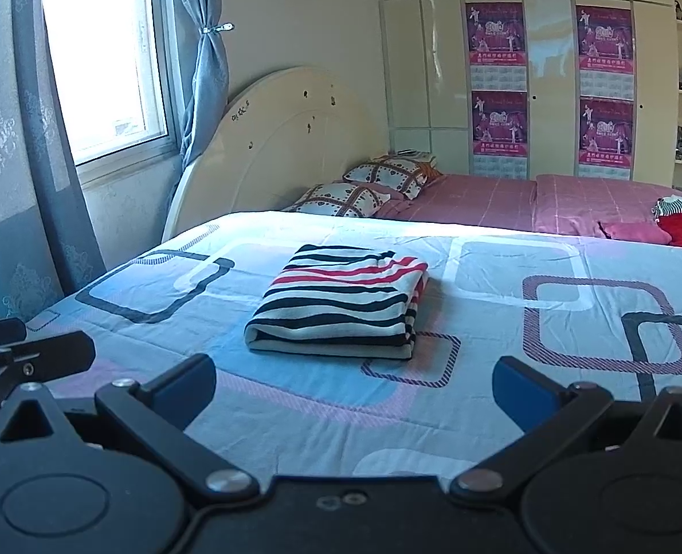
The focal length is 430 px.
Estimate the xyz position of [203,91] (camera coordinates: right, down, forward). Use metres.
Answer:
(-0.471, -0.620, 1.315)

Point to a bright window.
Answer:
(98, 29)

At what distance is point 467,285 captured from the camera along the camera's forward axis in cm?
66.2

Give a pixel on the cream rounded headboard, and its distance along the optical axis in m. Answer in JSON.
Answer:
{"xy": [276, 138], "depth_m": 1.746}

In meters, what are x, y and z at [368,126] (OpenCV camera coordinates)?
(0.164, -0.935, 2.589)

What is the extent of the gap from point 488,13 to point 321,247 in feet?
8.28

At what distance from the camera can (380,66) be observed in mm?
2771

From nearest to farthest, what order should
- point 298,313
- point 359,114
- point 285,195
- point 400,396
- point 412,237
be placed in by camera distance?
point 400,396 < point 298,313 < point 412,237 < point 285,195 < point 359,114

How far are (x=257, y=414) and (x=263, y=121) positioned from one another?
4.757 ft

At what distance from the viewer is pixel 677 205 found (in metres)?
1.45

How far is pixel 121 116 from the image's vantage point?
1.23 m

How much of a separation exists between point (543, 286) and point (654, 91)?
8.482 ft

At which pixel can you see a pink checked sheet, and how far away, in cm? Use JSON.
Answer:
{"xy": [482, 201], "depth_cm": 198.5}

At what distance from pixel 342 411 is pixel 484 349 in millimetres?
195

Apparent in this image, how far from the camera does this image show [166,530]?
4.7 cm

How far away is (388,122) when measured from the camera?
9.947 feet

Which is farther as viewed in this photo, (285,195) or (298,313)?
(285,195)

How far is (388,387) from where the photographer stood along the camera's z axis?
0.47 metres

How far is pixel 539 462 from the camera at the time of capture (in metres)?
0.06

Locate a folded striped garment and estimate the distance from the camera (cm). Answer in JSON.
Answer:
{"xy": [342, 308], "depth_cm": 55.0}

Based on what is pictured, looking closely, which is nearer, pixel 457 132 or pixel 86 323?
pixel 86 323
